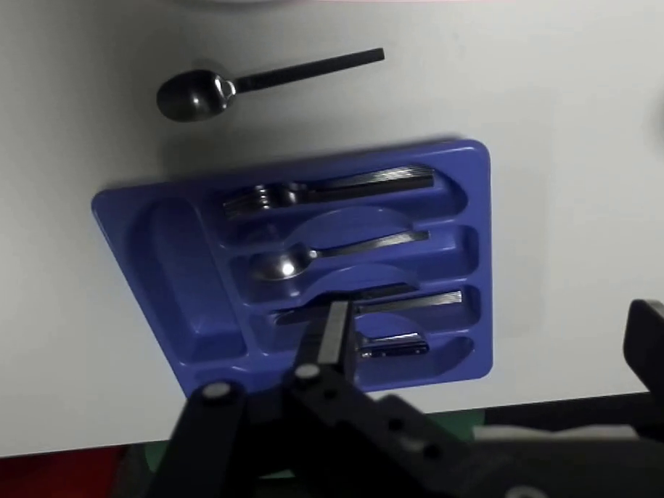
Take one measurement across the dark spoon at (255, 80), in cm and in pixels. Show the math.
True span: about 19.1 cm
Opposite edges: (157, 105), (382, 49)
Span in pixels = sqrt((382 - 157)^2 + (105 - 49)^2) = 232 px
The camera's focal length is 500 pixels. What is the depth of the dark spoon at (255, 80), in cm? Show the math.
Distance = focal length * true span / span in pixels = 500 * 19.1 / 232 = 41.2 cm
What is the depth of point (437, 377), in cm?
55.6
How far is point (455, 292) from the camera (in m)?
0.53
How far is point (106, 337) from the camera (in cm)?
56.3
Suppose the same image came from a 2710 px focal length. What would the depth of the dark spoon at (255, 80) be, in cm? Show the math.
Distance = focal length * true span / span in pixels = 2710 * 19.1 / 232 = 223.1 cm
